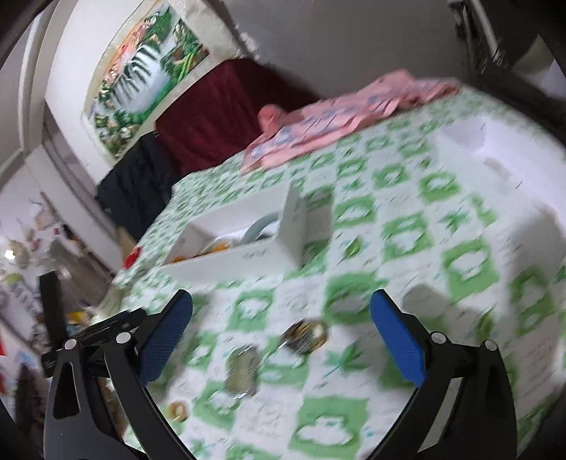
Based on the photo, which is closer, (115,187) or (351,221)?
(351,221)

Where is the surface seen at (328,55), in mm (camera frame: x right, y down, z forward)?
(157, -587, 534)

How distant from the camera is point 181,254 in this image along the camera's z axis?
294mm

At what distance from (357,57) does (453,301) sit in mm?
754

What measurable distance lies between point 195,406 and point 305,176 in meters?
0.324

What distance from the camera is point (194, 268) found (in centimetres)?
23.4

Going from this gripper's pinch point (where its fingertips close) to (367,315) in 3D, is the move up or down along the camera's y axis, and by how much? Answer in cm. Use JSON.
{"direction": "down", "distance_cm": 2.1}

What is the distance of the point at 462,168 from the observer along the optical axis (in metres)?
0.145

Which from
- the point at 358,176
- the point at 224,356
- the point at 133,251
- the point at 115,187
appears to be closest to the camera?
the point at 224,356

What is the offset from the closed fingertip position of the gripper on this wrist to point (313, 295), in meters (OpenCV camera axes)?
(0.025, 0.015, 0.041)

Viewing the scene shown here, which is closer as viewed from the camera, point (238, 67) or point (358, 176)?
point (358, 176)

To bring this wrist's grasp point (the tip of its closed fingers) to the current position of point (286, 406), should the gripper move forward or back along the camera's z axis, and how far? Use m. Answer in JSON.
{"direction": "back", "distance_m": 0.018}

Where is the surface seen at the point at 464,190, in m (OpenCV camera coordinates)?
(0.176, -0.040, 0.151)

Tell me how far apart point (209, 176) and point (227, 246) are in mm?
424

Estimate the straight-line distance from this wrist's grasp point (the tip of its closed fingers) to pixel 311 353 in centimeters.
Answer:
5.3

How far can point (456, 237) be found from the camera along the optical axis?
0.130m

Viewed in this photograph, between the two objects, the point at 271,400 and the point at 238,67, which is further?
the point at 238,67

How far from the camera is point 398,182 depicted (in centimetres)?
20.9

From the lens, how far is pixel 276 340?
157 millimetres

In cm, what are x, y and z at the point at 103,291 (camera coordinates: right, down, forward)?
(-37.2, 12.5, 33.1)

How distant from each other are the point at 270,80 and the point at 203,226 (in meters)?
0.566

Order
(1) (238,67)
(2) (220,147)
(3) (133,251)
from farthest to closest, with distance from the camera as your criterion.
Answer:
1. (2) (220,147)
2. (3) (133,251)
3. (1) (238,67)

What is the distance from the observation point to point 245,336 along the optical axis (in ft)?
0.568

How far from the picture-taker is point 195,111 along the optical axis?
0.584 m

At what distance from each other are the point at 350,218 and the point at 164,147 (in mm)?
782

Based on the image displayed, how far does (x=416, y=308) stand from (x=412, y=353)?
0.220ft

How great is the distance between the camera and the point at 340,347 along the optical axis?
12.8 centimetres
